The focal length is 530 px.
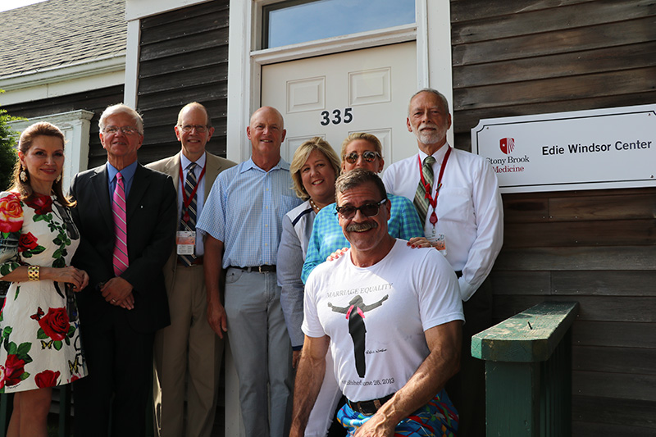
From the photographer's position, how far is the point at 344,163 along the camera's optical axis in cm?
251

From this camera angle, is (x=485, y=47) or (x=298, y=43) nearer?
(x=485, y=47)

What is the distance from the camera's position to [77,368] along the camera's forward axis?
247cm

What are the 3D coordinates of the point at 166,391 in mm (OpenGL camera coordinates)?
(-887, -947, -2928)

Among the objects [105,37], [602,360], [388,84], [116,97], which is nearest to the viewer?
[602,360]

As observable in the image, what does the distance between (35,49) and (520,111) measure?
6004 mm

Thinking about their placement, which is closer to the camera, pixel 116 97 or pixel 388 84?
pixel 388 84

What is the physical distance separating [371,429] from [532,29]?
87.7 inches

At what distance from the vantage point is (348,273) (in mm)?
1947

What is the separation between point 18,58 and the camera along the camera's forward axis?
6270 mm

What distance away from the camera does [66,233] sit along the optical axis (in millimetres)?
2518

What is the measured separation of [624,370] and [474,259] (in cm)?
93

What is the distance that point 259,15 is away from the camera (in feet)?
12.1

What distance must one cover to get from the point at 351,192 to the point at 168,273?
1.44 m

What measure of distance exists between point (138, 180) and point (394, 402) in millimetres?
1806

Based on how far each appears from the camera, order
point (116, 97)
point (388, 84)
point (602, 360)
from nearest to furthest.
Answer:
point (602, 360) → point (388, 84) → point (116, 97)

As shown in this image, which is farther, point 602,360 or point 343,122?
point 343,122

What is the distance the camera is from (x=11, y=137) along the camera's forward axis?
467cm

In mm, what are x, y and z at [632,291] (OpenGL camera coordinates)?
(1446, -346, -2537)

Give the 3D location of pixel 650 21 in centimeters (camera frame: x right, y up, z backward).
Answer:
(156, 95, -259)

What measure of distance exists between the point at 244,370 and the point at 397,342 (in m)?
1.24

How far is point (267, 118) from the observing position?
290cm

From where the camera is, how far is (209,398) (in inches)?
116
